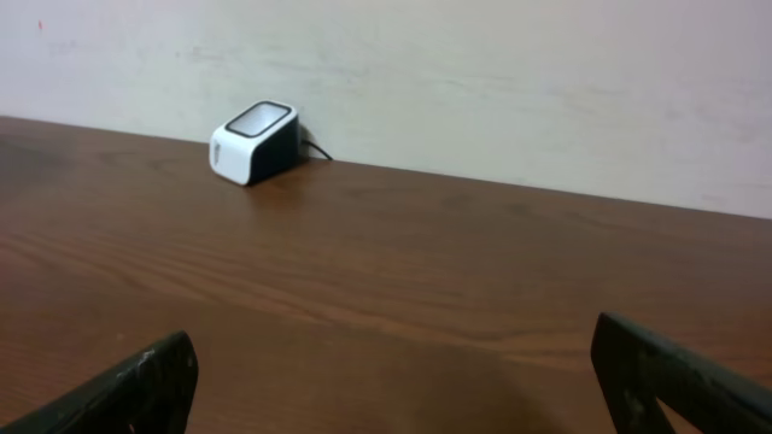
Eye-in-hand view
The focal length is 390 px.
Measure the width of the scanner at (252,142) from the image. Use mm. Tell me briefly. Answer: Side to side, the width of the scanner at (252,142) is about 134 mm.
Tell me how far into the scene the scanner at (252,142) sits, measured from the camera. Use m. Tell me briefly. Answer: In this image, the depth of the scanner at (252,142) is roughly 0.499 m.
